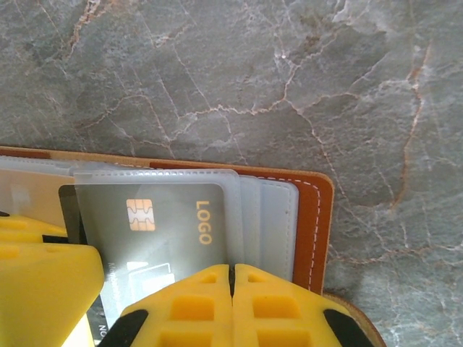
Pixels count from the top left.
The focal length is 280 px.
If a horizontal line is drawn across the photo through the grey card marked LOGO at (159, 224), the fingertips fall below it.
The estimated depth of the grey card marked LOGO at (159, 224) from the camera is 9.1 cm.
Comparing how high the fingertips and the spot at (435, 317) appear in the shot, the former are higher.
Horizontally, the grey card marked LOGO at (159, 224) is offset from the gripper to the left.
